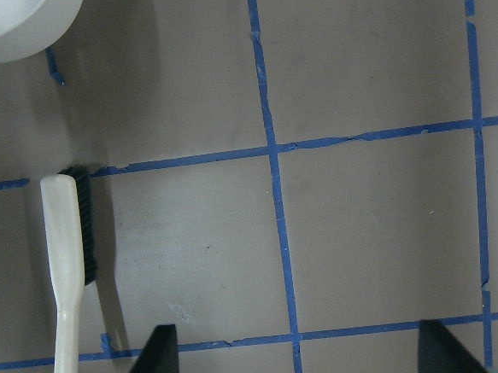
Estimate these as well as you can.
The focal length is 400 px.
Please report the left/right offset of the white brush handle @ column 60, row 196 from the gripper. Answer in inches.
9.3 inches left

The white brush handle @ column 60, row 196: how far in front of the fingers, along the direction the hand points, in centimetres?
27.5 centimetres

